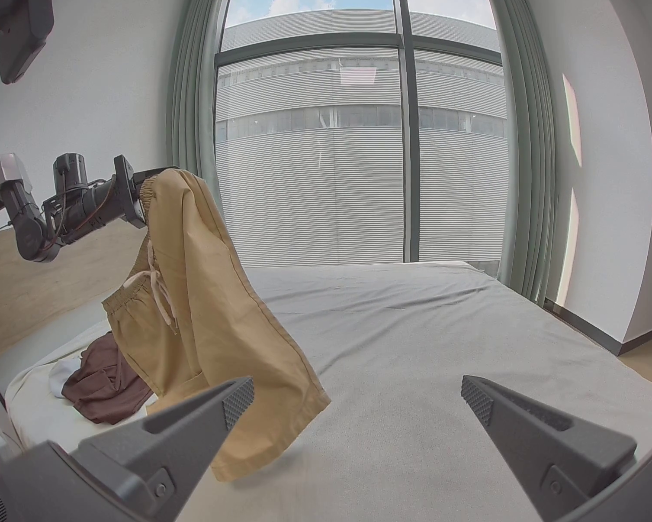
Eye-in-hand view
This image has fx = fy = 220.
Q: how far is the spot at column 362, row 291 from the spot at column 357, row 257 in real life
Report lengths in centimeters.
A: about 62.9 cm
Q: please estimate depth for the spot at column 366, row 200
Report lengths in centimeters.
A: about 151.9 cm
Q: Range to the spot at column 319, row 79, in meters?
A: about 1.355 m
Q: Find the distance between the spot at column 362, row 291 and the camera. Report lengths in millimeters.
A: about 1000 mm
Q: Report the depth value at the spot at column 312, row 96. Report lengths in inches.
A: about 54.7 in
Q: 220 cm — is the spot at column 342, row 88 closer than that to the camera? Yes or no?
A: yes
